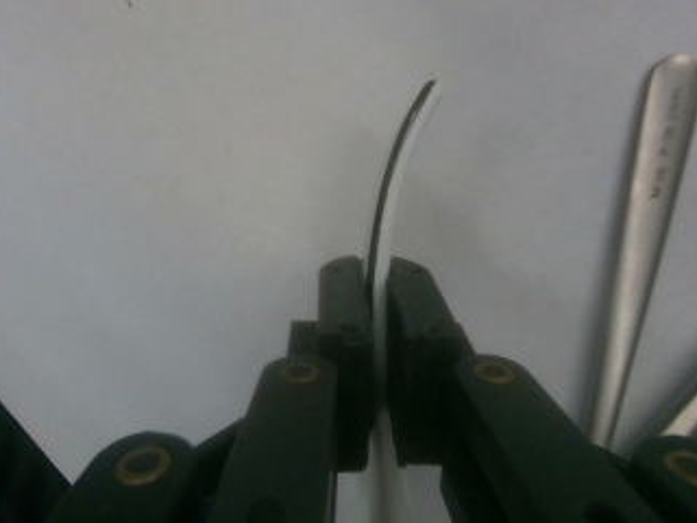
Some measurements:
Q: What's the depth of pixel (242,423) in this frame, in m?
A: Approx. 0.058 m
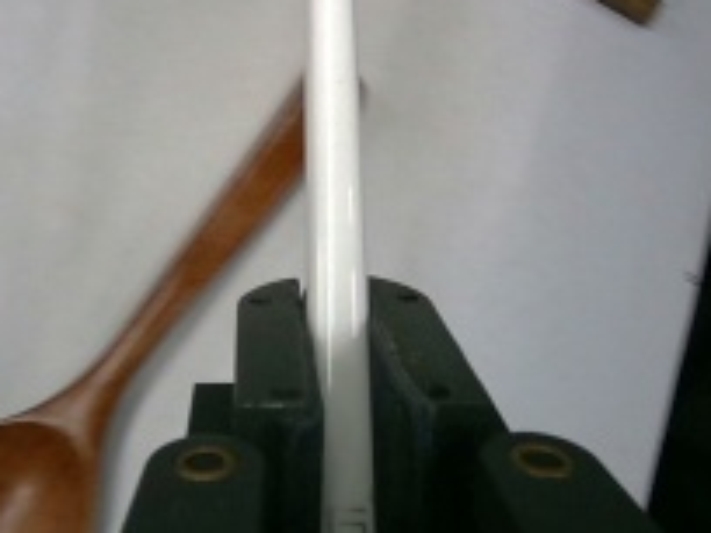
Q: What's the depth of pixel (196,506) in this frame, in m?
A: Approx. 0.064 m
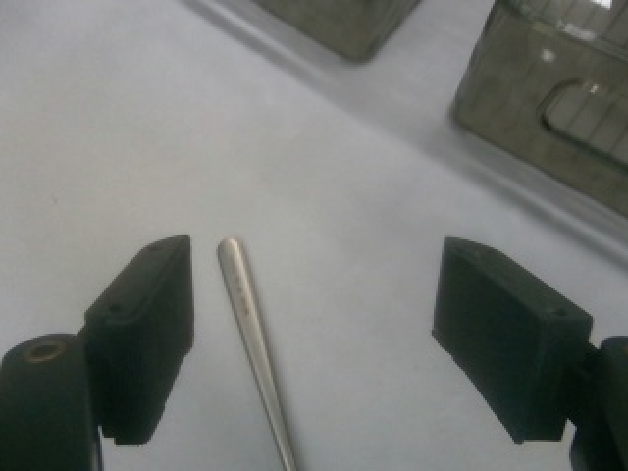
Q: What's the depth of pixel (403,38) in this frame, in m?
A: Approx. 0.226 m
